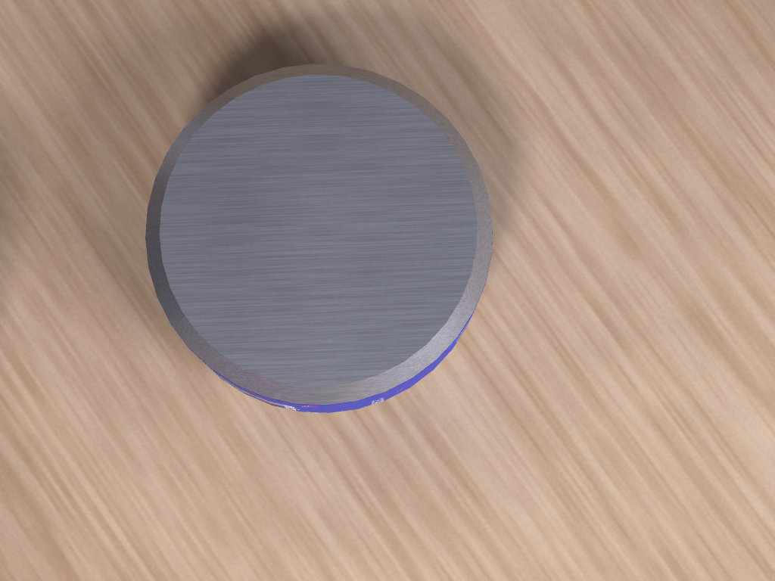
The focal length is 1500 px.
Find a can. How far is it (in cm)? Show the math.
Location: (319, 237)
Edge pixels: (194, 117), (447, 354)
Span in the image = sqrt((447 - 194)^2 + (354 - 117)^2) = 347 px
Real span: about 8.5 cm
Distance from the camera = focal length * real span / span in the image = 1500 * 8.5 / 347 = 36.7 cm
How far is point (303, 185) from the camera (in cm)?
36.5
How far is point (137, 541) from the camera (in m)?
0.386
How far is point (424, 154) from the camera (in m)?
0.366
